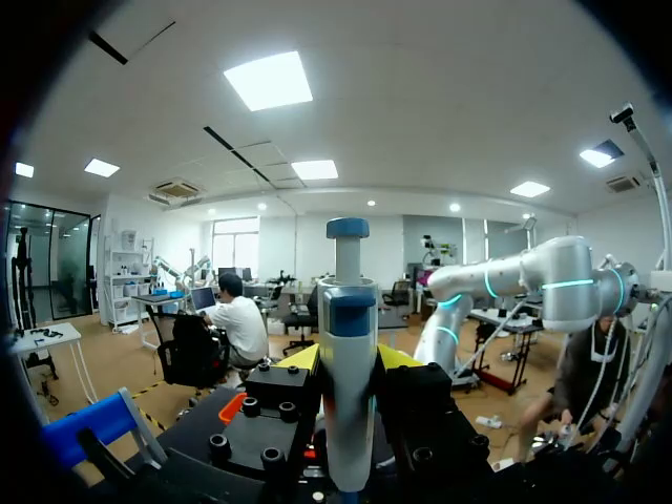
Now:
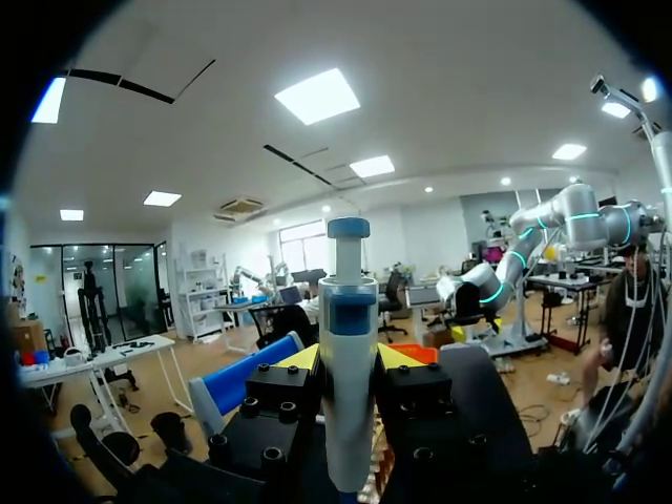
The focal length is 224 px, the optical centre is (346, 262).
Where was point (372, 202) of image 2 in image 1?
[309, 206]
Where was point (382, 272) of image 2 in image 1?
[309, 281]
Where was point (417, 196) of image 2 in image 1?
[358, 208]
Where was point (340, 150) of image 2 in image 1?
[284, 146]
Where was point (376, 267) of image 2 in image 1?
[304, 275]
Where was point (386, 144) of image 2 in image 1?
[334, 148]
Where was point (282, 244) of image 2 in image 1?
[215, 236]
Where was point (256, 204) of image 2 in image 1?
[192, 190]
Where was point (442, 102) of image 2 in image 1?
[405, 113]
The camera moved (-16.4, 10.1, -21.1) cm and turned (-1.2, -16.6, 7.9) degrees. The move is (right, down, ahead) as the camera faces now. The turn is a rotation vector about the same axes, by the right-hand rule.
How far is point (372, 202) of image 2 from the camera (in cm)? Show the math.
Match in image 1: (309, 206)
Lens distortion: small
Without the rotation = (309, 206) rotated by (1.2, 16.6, -7.9) degrees = (366, 203)
Disparity in x = 366 - 372 = -6 px, too small to triangulate
Depth by eye: about 509.4 cm
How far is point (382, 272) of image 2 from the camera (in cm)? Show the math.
Match in image 1: (309, 281)
Lens distortion: small
Without the rotation = (309, 281) rotated by (1.2, 16.6, -7.9) degrees = (377, 277)
Disparity in x = 377 - 382 = -5 px, too small to triangulate
Depth by eye: about 510.8 cm
